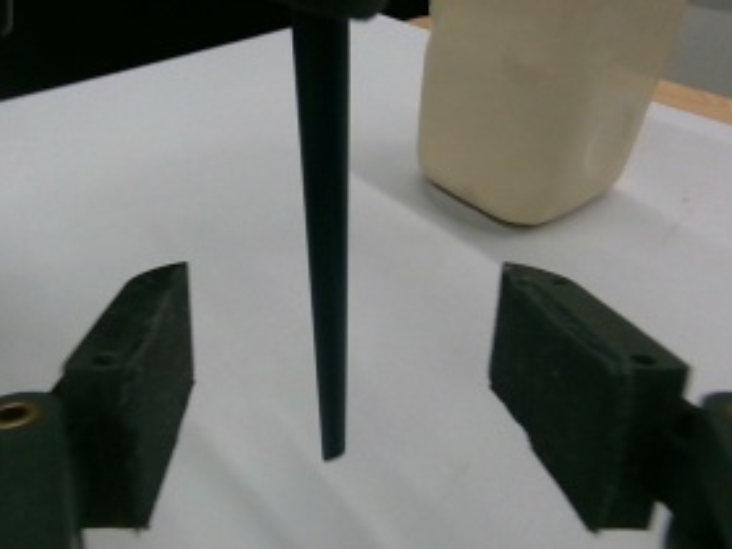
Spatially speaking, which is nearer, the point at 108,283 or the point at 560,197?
the point at 108,283

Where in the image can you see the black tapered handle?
(325, 218)

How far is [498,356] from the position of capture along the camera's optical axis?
10.2 centimetres

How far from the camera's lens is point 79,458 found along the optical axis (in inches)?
2.57

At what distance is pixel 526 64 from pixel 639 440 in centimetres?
17.8

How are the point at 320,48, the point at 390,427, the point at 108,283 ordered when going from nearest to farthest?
the point at 320,48, the point at 390,427, the point at 108,283

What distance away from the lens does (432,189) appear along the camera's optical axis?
0.297 meters

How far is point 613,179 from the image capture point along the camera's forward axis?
0.927 ft

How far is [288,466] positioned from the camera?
0.560ft

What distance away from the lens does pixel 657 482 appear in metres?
0.076

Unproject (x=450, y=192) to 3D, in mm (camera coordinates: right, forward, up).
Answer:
(41, 289, 41)

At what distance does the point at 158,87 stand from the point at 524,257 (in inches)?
11.62

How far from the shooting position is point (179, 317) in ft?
0.289

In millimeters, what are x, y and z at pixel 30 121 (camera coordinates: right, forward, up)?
(-226, 355, 103)

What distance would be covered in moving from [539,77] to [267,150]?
0.163m

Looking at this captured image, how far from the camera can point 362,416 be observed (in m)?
0.186

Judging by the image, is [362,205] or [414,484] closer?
[414,484]

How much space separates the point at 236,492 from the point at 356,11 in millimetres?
140
